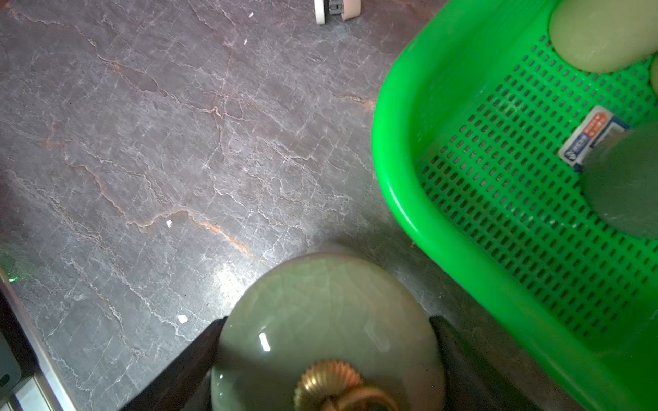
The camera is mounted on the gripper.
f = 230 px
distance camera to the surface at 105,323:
20.9 cm
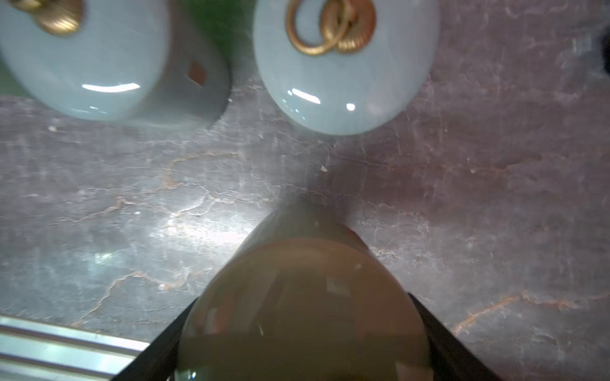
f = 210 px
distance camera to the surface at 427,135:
18.5 cm
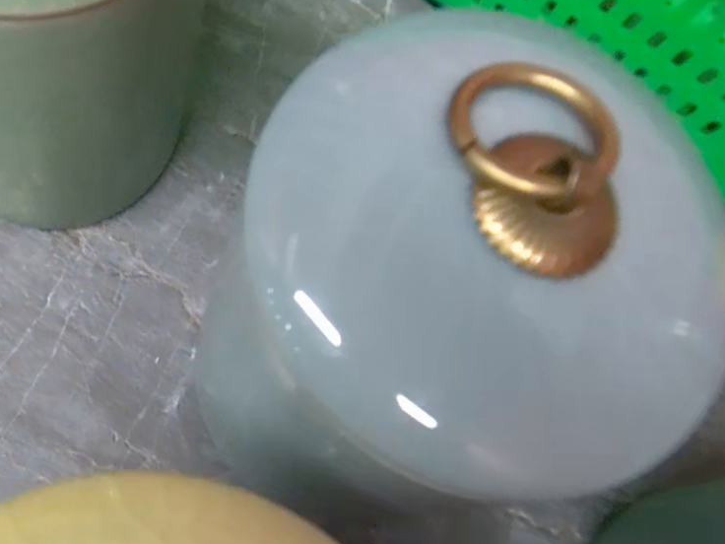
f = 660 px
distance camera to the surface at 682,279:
12.3 cm
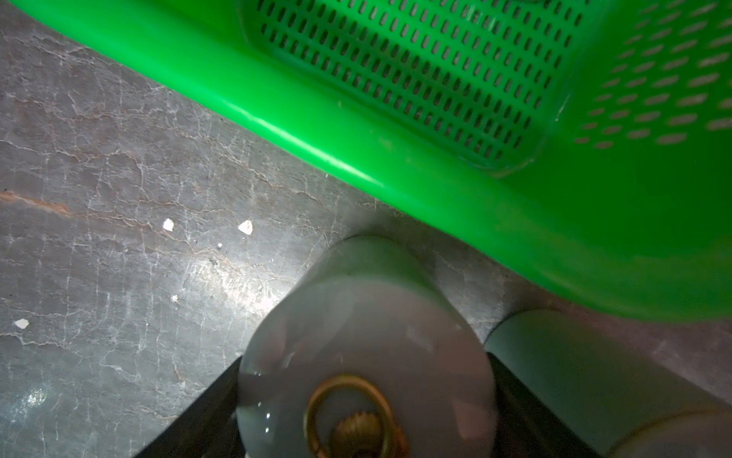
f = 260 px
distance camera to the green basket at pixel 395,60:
15.1 cm
